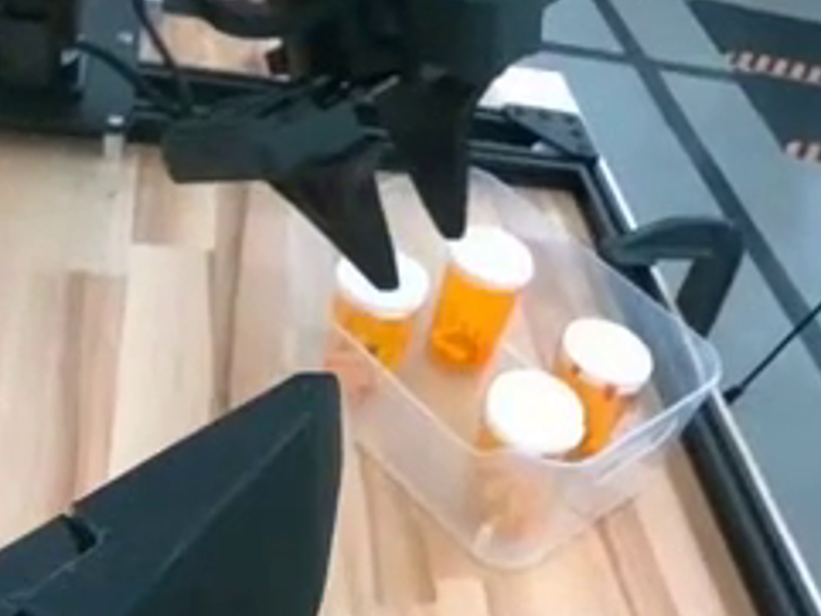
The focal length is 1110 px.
Is the round white cap @ x=529, y=410 small enough across to fit a 2 cm opening?
A) Yes
B) No
B)
Compute the depth of the round white cap @ x=529, y=410 in camera coordinates.
A) 49.4 cm
B) 24.8 cm
A)
